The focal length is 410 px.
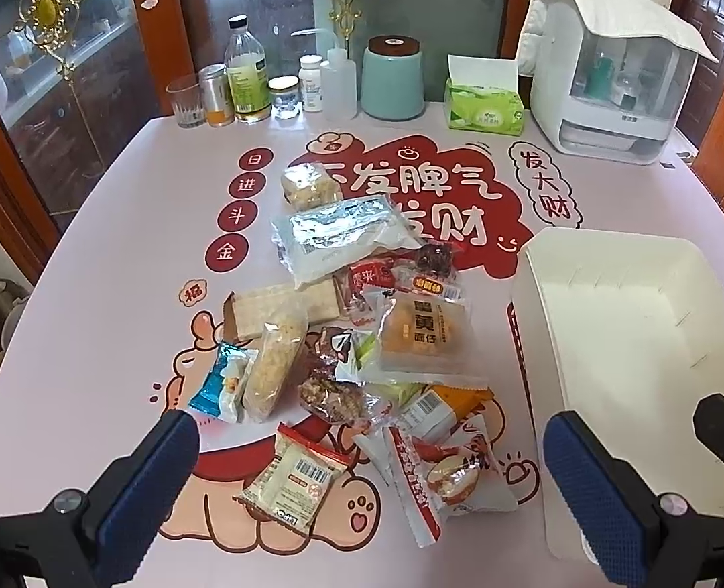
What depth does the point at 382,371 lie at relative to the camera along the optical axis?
1.065 feet

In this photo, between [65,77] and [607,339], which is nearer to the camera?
[607,339]

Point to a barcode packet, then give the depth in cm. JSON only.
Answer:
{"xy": [295, 477], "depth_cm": 31.0}

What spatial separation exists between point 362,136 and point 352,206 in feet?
0.697

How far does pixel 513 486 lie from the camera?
1.034 ft

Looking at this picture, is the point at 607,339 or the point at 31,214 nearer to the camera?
the point at 607,339

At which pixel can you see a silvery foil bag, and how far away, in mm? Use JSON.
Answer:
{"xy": [342, 236], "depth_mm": 444}

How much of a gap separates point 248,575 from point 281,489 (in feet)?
0.275

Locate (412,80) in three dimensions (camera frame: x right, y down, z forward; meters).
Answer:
(0.083, -0.356, 0.618)

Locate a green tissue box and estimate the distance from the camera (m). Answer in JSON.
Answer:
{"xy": [485, 108], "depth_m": 0.615}

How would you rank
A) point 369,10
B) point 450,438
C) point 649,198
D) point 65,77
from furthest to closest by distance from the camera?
point 65,77 > point 369,10 > point 649,198 > point 450,438

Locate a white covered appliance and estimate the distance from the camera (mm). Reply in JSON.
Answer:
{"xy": [611, 85], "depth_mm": 511}

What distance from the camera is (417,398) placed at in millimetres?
354

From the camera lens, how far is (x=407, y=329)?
1.138ft

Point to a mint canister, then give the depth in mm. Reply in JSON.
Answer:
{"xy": [393, 78], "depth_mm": 608}

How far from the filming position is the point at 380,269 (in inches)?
16.73

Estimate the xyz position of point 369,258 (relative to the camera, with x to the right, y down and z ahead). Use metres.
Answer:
(0.007, -0.038, 0.439)

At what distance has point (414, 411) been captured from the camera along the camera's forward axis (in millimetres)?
342

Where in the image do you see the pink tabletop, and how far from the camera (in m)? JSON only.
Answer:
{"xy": [114, 259], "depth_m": 0.487}

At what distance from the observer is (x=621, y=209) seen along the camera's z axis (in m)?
0.536

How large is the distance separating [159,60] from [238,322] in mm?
595

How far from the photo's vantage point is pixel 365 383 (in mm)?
363

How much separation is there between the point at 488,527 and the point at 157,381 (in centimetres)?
34.3
